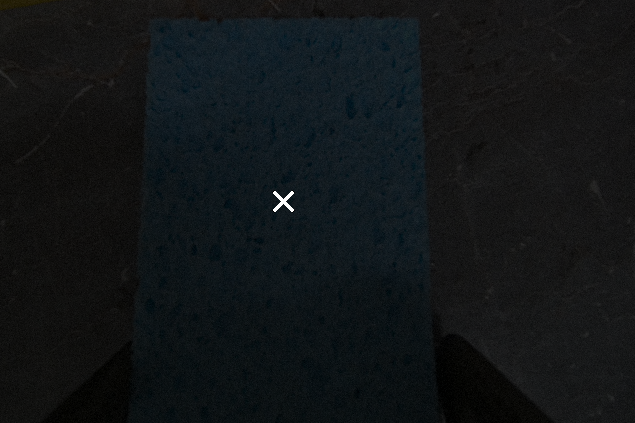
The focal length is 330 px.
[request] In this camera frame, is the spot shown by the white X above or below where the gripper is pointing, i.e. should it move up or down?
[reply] The gripper should go up.
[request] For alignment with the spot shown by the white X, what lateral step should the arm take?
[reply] 0.003 meters to the left or so.
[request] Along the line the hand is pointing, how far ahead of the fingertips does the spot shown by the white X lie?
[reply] 0.012 meters more.
